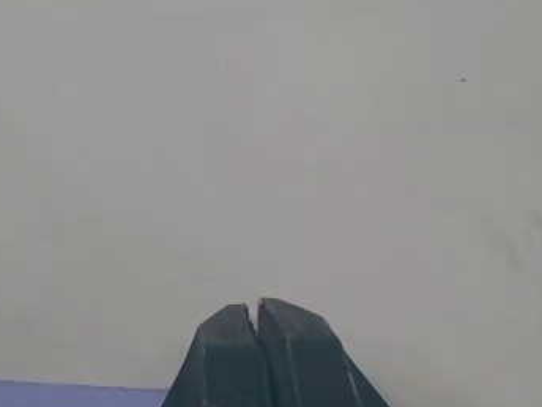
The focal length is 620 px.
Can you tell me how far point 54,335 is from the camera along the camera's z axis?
106mm

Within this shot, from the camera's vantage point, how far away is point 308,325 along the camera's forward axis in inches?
3.16

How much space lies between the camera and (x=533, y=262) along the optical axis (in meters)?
0.12

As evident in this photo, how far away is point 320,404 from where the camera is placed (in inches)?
2.58

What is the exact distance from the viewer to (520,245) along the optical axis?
0.12 meters
